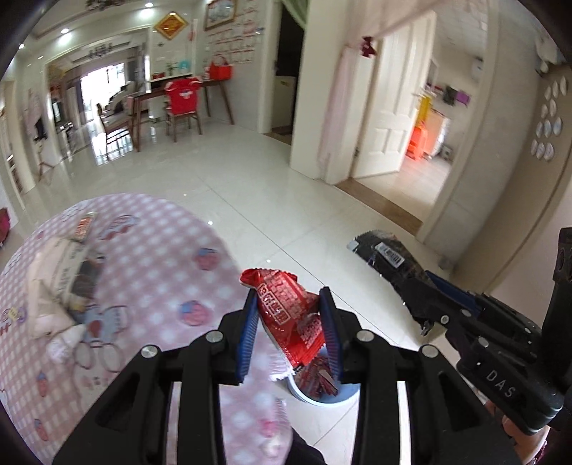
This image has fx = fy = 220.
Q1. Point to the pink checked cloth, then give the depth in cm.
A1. (143, 250), 21.5 centimetres

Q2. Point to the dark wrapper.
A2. (386, 253)

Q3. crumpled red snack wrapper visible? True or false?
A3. True.

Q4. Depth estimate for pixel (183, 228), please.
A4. 24.5 centimetres.

